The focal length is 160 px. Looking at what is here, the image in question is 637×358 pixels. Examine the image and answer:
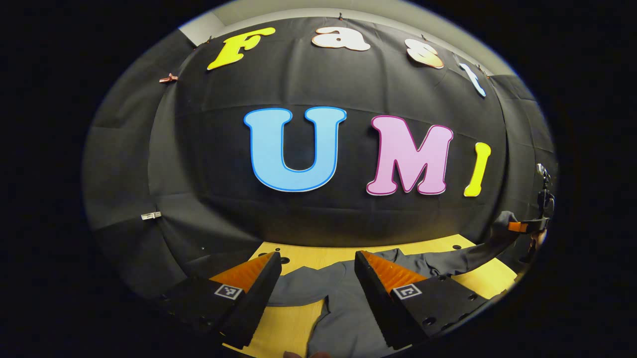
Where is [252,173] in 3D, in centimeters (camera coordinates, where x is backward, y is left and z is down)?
(-51.8, 22.9, -3.6)

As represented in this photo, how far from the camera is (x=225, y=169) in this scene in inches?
20.18

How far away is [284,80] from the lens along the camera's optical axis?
1.398 ft

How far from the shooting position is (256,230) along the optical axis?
0.633 metres

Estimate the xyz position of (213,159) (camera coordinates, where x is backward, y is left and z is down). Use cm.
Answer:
(-50.0, 39.4, -10.1)

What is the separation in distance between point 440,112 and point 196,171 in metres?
1.019

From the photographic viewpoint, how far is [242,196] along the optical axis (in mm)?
550

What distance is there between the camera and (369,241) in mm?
627

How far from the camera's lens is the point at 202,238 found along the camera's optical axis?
1.732 ft

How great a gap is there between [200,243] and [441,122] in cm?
116.0

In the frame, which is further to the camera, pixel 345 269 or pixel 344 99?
pixel 345 269

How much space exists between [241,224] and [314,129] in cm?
52.8

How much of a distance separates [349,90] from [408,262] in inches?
29.79

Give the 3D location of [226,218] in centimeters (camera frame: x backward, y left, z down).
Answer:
(-58.8, 39.2, 17.1)

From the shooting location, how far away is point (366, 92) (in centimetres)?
43.7

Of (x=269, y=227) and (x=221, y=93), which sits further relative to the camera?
(x=269, y=227)

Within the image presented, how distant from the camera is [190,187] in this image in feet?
1.711

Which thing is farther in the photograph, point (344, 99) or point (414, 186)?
point (414, 186)

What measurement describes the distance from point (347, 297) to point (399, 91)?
77.0 centimetres

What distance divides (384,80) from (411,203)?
534mm

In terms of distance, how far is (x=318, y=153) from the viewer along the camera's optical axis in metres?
0.495
